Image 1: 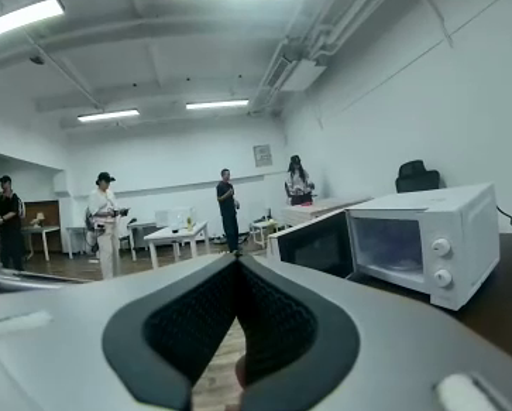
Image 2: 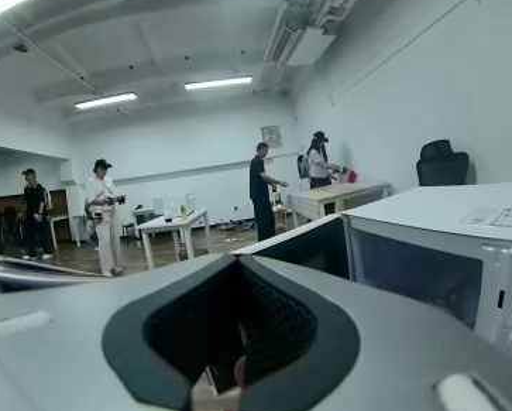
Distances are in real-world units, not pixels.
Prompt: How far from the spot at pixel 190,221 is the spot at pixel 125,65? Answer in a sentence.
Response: They're about 3.13 m apart.

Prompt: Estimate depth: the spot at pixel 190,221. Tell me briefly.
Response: About 2.27 m from the camera.

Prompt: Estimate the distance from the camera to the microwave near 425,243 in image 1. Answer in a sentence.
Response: It's about 0.49 m away.

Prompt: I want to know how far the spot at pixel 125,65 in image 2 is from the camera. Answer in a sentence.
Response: It's about 2.87 m away.

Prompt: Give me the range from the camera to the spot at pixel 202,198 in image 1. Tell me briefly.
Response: Estimated at 5.10 m.

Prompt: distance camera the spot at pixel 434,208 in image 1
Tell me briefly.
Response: Roughly 0.44 m.

